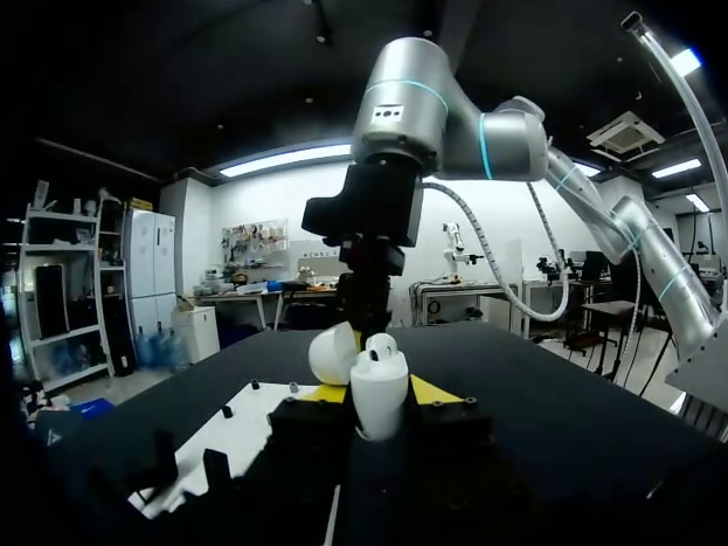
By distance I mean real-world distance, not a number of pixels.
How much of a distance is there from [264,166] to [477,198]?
291.6 centimetres

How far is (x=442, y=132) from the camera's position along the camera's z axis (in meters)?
0.21

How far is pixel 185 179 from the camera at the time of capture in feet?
9.39

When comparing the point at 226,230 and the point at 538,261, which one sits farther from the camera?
the point at 226,230

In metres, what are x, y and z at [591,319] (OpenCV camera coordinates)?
(3.060, 0.594, 2.214)

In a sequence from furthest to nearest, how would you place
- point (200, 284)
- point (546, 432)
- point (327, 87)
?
point (200, 284) > point (327, 87) > point (546, 432)

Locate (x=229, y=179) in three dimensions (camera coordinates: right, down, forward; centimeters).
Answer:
(-223.2, -154.8, 342.2)

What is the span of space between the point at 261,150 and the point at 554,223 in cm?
444.0

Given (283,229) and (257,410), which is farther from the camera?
(283,229)

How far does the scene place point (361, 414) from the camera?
0.307 ft

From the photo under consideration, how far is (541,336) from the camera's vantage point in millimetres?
2549

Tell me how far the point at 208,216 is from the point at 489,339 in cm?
425.6

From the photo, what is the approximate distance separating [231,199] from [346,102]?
225.8 cm

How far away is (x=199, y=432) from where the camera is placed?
0.570 feet

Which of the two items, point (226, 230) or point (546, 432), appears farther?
point (226, 230)

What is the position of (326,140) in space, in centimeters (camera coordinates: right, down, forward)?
(-49.3, -165.3, 275.2)

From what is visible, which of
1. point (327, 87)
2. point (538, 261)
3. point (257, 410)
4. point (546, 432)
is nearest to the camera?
point (546, 432)

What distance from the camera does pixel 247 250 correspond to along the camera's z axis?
331.4 centimetres

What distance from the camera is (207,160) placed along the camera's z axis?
301.1 centimetres

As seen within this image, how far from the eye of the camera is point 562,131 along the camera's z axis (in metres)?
2.42

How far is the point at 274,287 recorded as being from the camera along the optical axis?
109.14 inches

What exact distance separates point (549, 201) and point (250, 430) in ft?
13.55

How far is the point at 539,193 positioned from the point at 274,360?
155.33 inches
